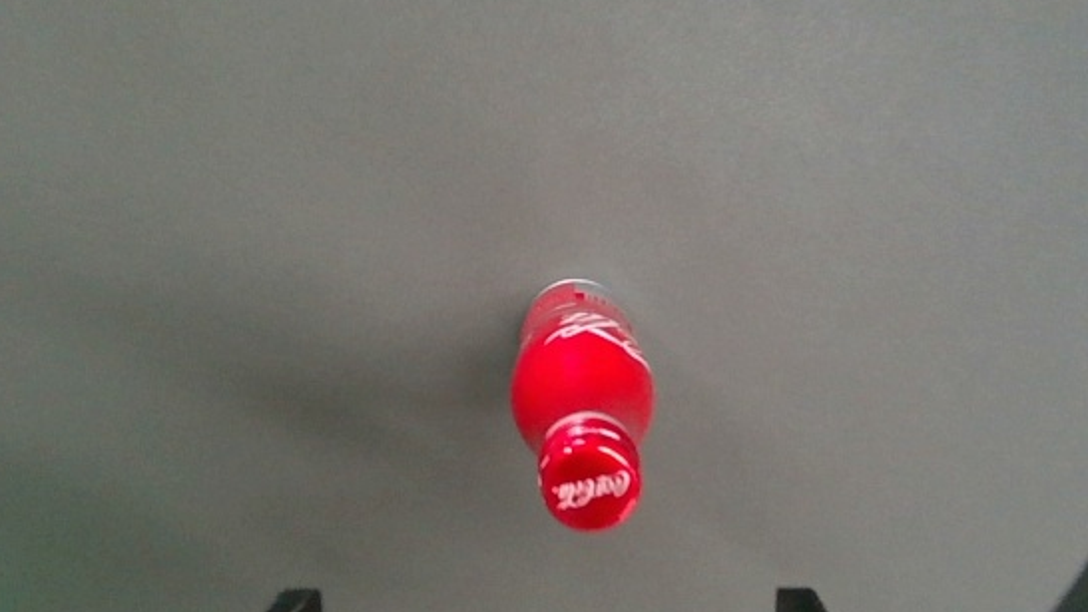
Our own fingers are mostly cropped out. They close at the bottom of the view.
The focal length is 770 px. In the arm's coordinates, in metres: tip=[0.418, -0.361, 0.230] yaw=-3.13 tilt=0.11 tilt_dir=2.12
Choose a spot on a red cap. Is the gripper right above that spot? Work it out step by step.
Red cap: pixel (590, 477)
Where the gripper would land: (541, 482)
Error right in the picture ≈ 0.014 m
Error up in the picture ≈ 0.001 m
Picture right, in the arm's axes = (cos(yaw), sin(yaw)) = (cos(-3.13), sin(-3.13)) = (-1.000, -0.012)
Picture up, in the arm's axes = (-sin(yaw), cos(yaw)) = (0.012, -1.000)
Move = error right × picture right + error up × picture up = 0.014 × (-1.000, -0.012) + 0.001 × (0.012, -1.000) = (-0.014, -0.001) m
New position = tip + move = (0.418, -0.361) + (-0.014, -0.001) = (0.404, -0.362) m
Distance to move = √((-0.014)² + (-0.001)²) = 0.014 m
Lined up (within 0.02 m)? 0.014 < 0.02, so yes
